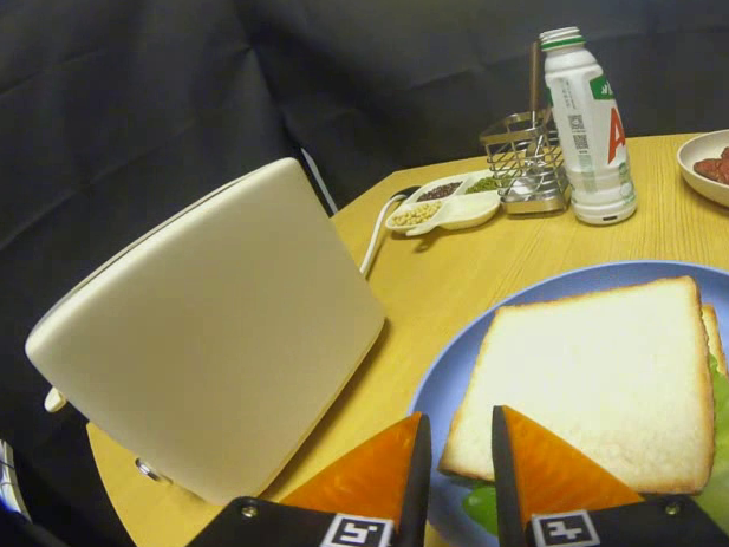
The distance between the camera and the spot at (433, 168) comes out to 730 millimetres.
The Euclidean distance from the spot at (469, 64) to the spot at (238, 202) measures 616 millimetres.
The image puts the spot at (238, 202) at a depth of 216 millimetres.
